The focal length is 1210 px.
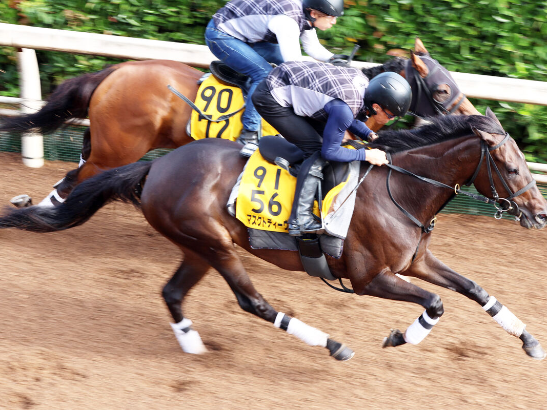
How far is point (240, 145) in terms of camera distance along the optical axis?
27.6 feet

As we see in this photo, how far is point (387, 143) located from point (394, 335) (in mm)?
1260

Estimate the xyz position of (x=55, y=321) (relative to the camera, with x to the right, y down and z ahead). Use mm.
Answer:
(-1587, 846, 8821)

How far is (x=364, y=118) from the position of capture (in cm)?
842

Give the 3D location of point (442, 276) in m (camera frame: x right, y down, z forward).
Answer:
(1.11, 0.47, 7.93)

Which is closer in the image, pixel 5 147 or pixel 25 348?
pixel 25 348

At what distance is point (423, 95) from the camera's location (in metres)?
9.52

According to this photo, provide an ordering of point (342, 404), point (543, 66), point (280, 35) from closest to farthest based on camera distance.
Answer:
point (342, 404), point (280, 35), point (543, 66)

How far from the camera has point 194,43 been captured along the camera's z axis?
46.2 ft

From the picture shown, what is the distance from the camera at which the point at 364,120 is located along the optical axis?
8.51 meters

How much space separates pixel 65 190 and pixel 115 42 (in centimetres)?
210

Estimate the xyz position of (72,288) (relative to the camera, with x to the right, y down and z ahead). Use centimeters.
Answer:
(-162, 67, 973)

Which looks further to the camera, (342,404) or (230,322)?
(230,322)

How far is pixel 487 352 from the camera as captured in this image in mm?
8439

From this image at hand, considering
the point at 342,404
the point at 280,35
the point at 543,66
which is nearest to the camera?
the point at 342,404

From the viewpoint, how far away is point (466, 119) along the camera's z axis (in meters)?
7.36

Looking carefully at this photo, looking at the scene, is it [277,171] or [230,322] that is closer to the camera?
[277,171]

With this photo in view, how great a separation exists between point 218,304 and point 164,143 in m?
1.78

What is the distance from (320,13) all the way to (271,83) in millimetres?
996

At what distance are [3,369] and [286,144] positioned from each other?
229cm

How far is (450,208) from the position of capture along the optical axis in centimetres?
1286

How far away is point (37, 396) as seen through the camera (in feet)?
23.5

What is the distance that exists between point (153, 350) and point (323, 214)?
70.2 inches
